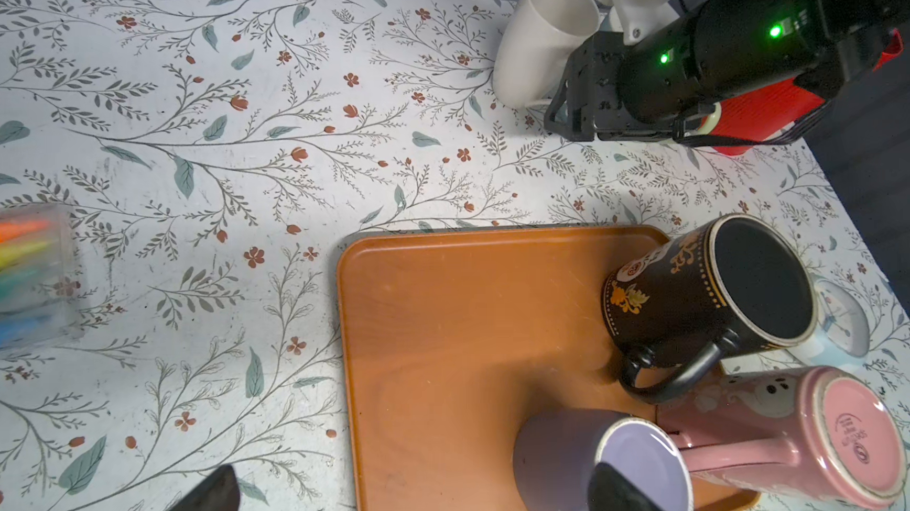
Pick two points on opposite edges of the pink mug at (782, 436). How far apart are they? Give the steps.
Physical size ≈ 8.6 cm
Opposite edges: (773, 492), (794, 369)
Size in pixels = √((794 - 773)² + (492 - 369)²) = 125 px
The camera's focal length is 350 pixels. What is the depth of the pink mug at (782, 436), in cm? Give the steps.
Depth = focal length × physical size / size in pixels = 350 × 8.6 / 125 = 24.1 cm
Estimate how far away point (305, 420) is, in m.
0.267
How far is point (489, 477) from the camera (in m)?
0.284
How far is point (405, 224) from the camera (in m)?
0.341
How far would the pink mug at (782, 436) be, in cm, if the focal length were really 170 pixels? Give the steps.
Depth = focal length × physical size / size in pixels = 170 × 8.6 / 125 = 11.7 cm
